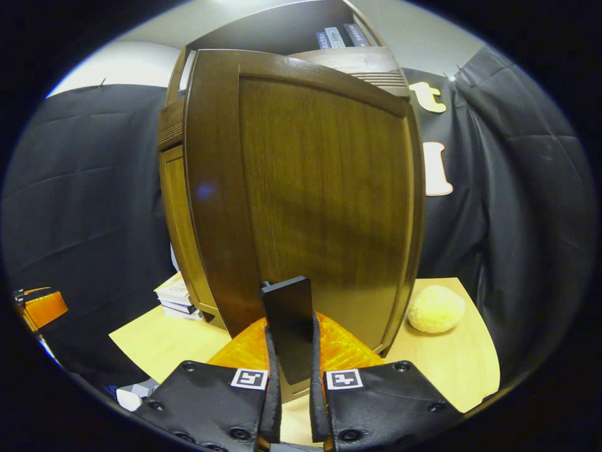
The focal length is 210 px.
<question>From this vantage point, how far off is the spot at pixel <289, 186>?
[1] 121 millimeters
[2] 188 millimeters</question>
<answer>1</answer>
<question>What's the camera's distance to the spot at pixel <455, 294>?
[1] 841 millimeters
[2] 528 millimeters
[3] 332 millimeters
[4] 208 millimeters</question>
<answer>4</answer>
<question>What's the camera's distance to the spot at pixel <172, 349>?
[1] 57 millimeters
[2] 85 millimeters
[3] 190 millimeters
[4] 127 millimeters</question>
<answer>3</answer>
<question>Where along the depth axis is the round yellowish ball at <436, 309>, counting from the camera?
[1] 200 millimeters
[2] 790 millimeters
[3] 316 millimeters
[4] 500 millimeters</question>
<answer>1</answer>
